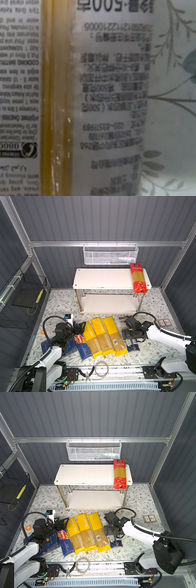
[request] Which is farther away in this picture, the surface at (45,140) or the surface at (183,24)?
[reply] surface at (183,24)
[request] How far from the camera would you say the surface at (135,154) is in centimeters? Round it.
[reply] 12
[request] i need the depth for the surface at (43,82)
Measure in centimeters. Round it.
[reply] 10
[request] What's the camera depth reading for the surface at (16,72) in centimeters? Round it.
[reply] 10
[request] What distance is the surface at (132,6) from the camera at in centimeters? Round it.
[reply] 11
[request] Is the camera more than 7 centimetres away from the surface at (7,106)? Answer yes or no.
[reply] yes
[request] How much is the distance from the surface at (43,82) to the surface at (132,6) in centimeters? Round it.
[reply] 5
